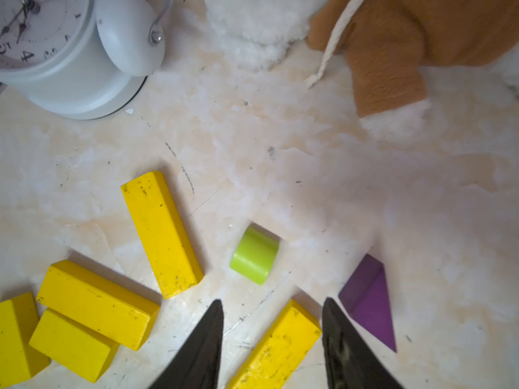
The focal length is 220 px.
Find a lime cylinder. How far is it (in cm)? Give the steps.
Position in the image: (257, 250)
Edge pixels: (237, 246), (272, 264)
Span in pixels = √((272 − 237)² + (264 − 246)²) = 39 px
True span ≈ 3.0 cm
Distance = focal length × true span ÷ span in pixels = 220 × 3.0 ÷ 39 = 16.9 cm
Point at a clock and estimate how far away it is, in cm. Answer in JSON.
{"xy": [77, 53], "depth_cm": 14.3}
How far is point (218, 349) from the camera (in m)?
0.075
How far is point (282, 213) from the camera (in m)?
0.186
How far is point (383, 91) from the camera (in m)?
0.143
